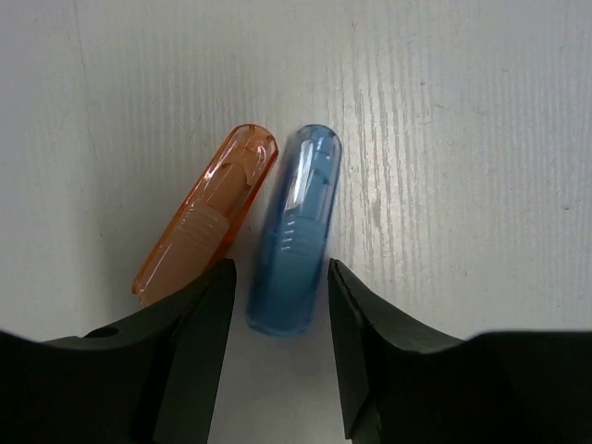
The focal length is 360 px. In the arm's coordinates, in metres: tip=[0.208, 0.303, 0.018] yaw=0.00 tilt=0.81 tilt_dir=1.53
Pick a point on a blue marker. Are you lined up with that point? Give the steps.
Blue marker: at (282, 298)
Where the gripper would land if lowered vertically: (281, 267)
Gap right in the picture ≈ 0.001 m
Gap up in the picture ≈ -0.011 m
Picture right, in the arm's axes = (cos(yaw), sin(yaw)) = (cos(0.00), sin(0.00)) = (1.000, 0.000)
Picture up, in the arm's axes = (-sin(yaw), cos(yaw)) = (0.000, 1.000)
Move = gap right × picture right + gap up × picture up = 0.001 × (1.000, 0.000) + (-0.011) × (0.000, 1.000) = (0.001, -0.011) m
Goal = tip + move = (0.208, 0.303) + (0.001, -0.011) = (0.209, 0.292) m
Distance to move = √(0.001² + (-0.011)²) = 0.011 m
Lined up (within 0.02 m)? 0.011 < 0.02, so yes
